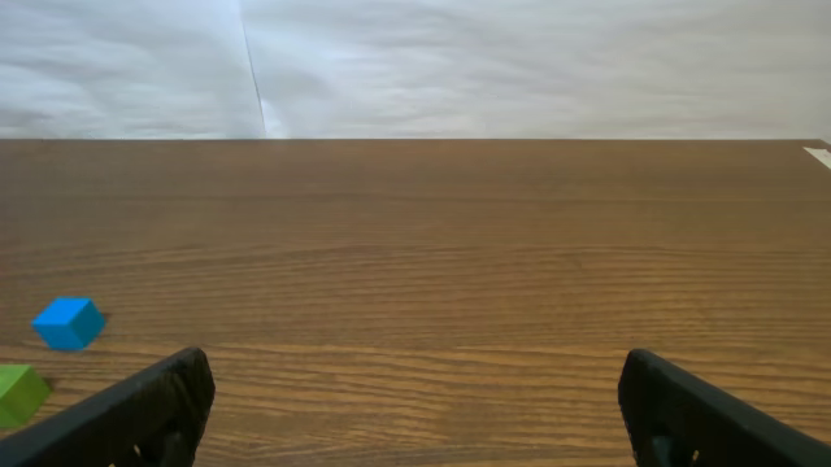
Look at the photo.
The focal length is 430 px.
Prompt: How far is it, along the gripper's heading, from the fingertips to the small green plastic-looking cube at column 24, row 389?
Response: 10.4 centimeters

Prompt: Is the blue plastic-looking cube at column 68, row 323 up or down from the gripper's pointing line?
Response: down

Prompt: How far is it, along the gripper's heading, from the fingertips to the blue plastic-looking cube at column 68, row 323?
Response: 15.3 centimeters

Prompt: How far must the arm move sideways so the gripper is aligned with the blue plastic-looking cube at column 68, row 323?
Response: left: 24.4 centimeters

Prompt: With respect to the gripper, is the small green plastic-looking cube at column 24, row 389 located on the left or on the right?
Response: left

